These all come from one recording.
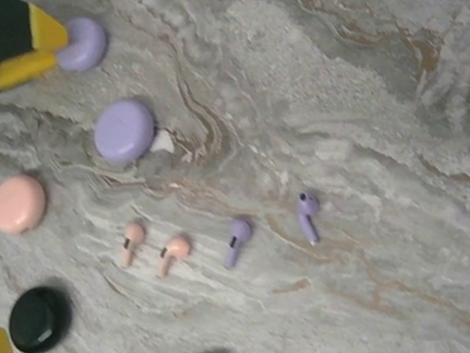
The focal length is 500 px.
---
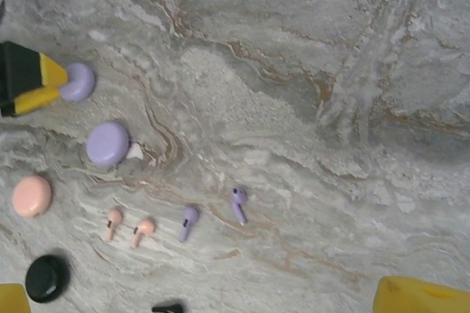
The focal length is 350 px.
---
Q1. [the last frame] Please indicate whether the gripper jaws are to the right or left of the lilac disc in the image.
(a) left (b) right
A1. (b) right

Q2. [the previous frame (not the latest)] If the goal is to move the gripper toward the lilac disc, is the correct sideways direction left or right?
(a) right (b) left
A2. (b) left

